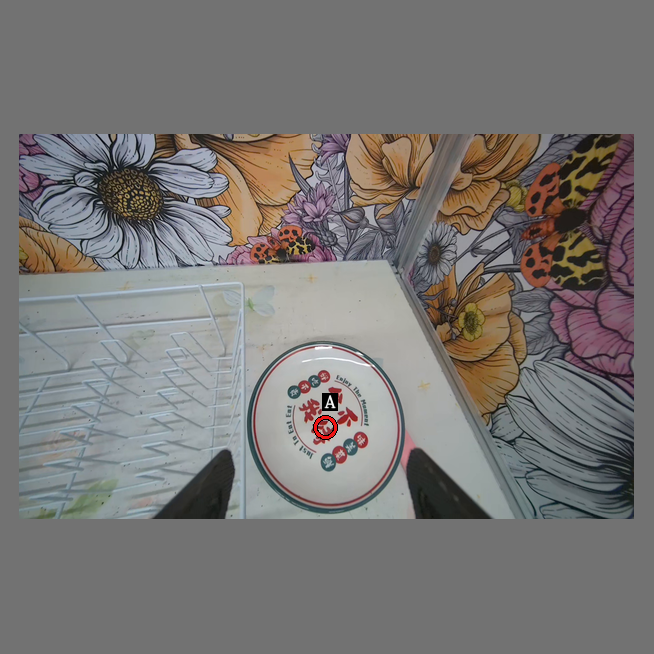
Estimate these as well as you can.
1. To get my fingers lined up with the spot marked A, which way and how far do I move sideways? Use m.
right 0.01 m
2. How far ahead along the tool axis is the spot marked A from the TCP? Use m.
0.14 m
